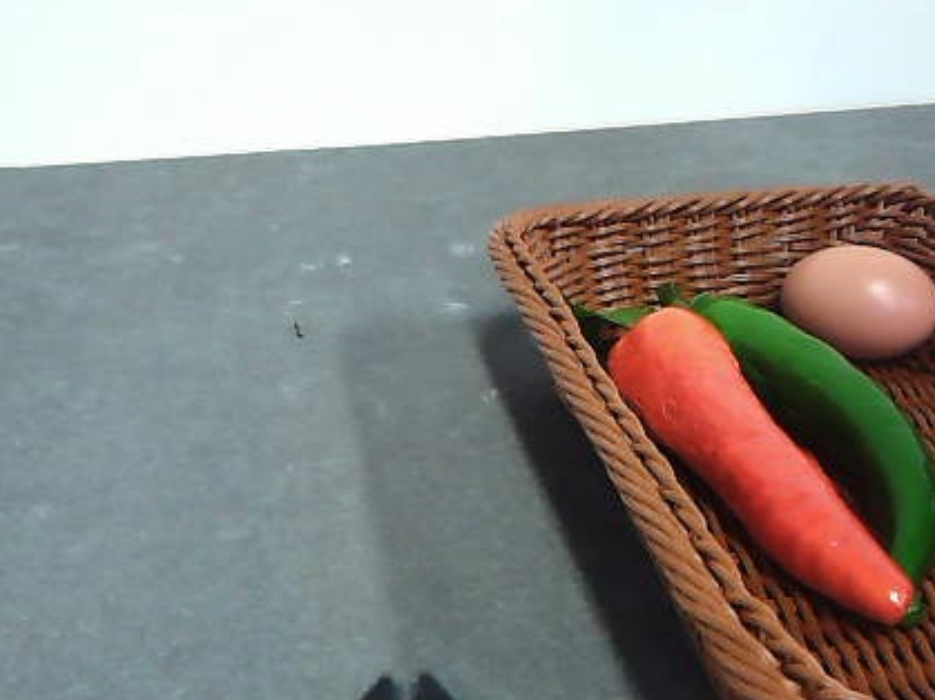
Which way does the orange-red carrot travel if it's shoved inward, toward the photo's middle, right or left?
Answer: Left.
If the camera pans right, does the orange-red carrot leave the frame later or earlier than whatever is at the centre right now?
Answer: Later.
